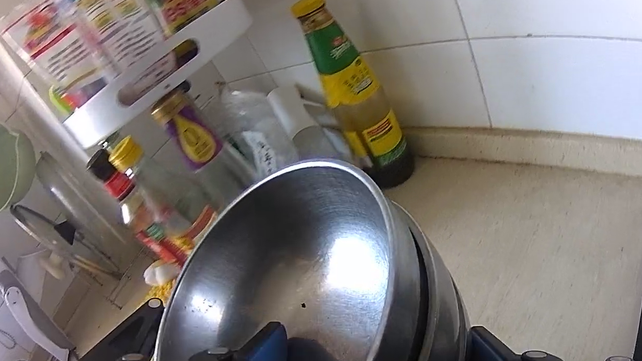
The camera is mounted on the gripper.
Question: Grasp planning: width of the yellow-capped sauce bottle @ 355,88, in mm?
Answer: 65 millimetres.

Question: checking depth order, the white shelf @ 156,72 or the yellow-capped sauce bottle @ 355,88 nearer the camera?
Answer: The white shelf.

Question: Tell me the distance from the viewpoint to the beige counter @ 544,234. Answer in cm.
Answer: 38.7 centimetres.

